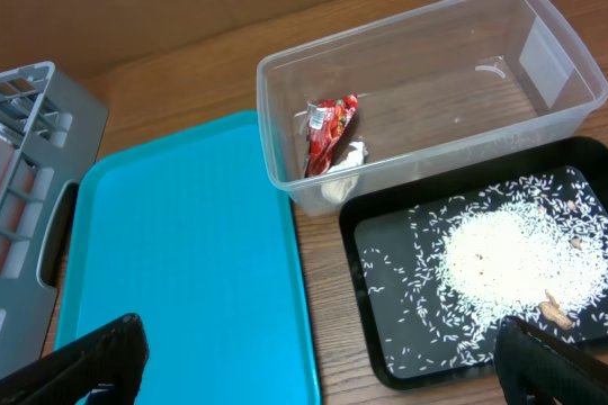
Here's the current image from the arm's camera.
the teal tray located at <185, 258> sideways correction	Left: 0.166 meters
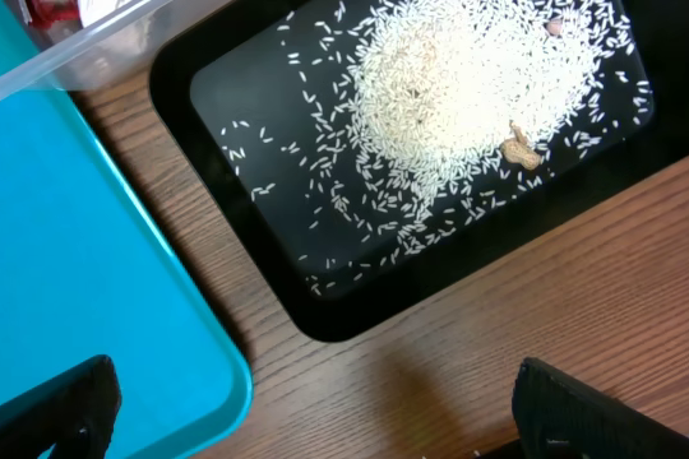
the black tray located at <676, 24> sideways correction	Right: 0.198 meters
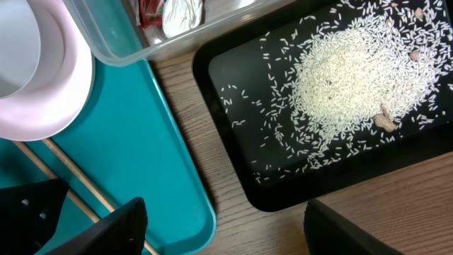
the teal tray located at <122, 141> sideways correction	Left: 0.126 meters
